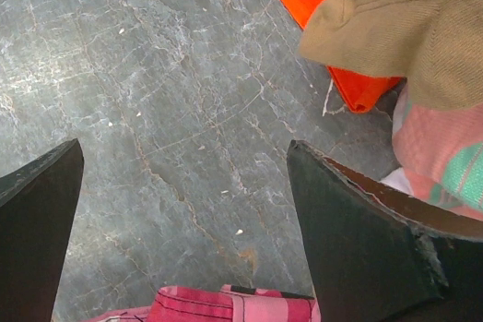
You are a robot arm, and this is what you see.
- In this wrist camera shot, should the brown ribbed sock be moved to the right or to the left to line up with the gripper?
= left
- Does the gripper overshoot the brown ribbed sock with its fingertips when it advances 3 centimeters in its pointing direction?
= Nope.
